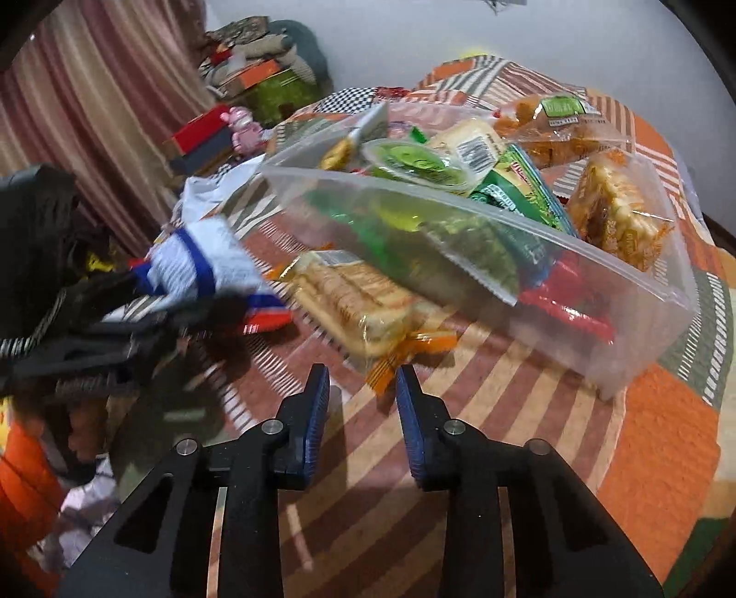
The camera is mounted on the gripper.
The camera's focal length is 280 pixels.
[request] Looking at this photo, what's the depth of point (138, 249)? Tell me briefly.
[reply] Point (138, 249) is at a depth of 132.2 centimetres.
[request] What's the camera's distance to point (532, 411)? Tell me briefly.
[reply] The distance between the lens and point (532, 411) is 10.7 centimetres.
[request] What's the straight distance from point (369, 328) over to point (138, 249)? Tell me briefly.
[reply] Measured in 3D, the distance from point (369, 328) to point (138, 249) is 184.6 centimetres.
